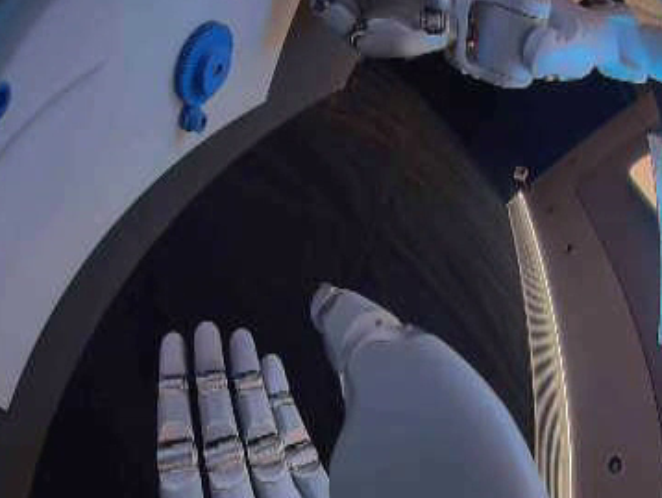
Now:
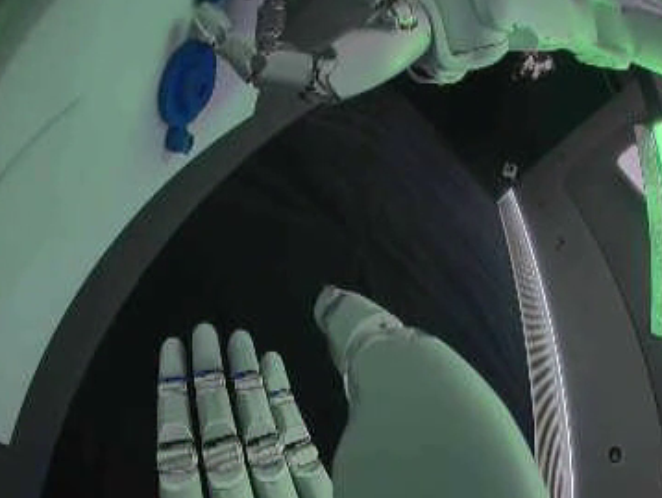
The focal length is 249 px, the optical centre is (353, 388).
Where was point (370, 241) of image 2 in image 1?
[378, 235]
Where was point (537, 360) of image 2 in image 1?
[540, 363]
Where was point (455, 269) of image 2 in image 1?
[463, 268]
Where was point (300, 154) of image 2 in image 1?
[311, 144]
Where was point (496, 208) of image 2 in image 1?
[505, 210]
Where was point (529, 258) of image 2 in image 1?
[537, 261]
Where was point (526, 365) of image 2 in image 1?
[529, 367]
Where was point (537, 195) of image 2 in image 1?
[547, 199]
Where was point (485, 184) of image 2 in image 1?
[495, 185]
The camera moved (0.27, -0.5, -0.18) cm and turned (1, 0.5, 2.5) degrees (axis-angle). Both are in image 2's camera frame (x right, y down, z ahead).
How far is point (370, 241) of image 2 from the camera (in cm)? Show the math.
In image 1: (378, 235)
Lens distortion: too large to triangulate
Depth by eye ≈ 92.9 cm
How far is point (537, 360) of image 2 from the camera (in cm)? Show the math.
In image 1: (540, 363)
Lens distortion: too large to triangulate
Depth by eye ≈ 135.2 cm
